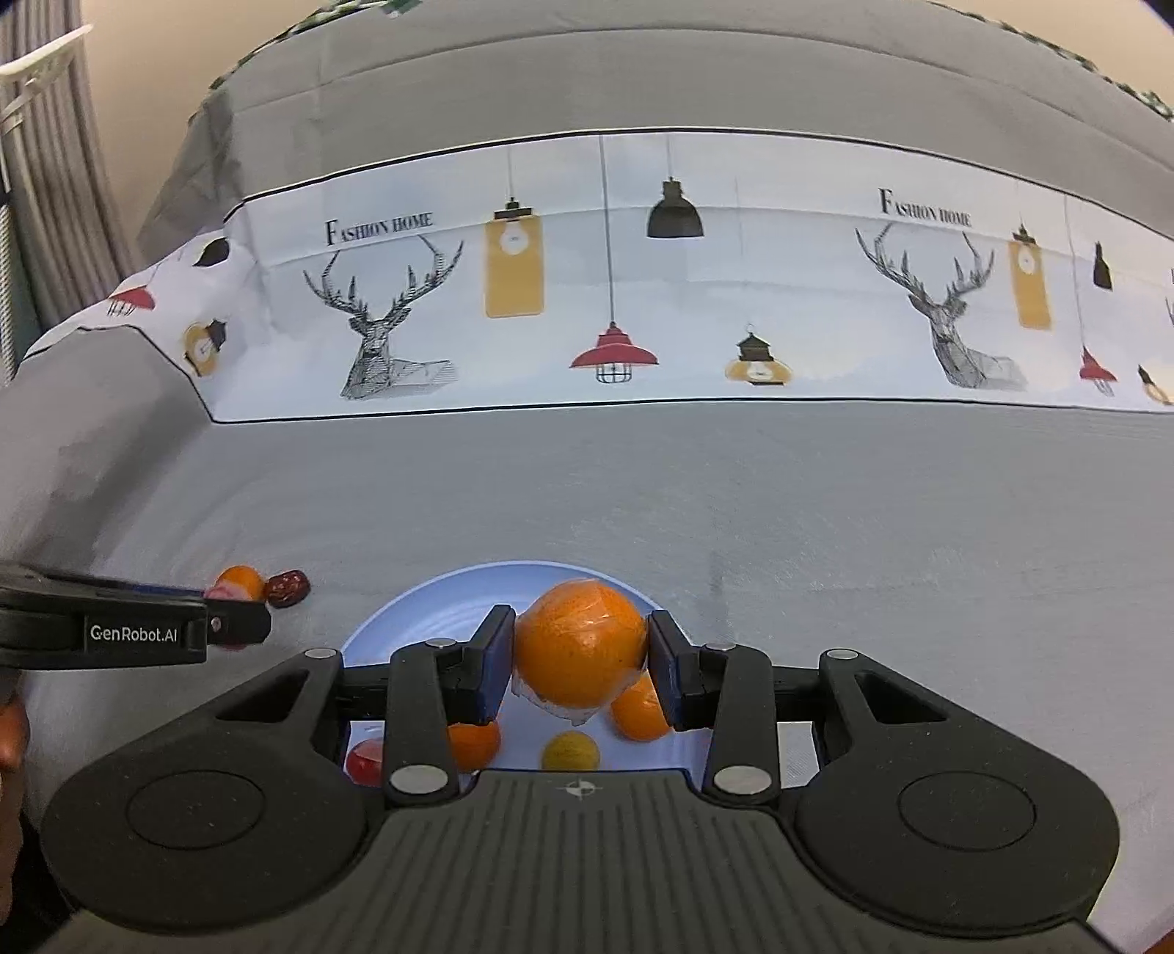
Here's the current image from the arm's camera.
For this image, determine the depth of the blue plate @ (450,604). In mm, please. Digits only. 306
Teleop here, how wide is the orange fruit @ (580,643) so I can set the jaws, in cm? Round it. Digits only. 3
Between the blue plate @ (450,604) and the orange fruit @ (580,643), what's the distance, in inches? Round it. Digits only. 8
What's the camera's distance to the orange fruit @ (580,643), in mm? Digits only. 128
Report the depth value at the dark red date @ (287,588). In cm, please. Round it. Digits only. 32
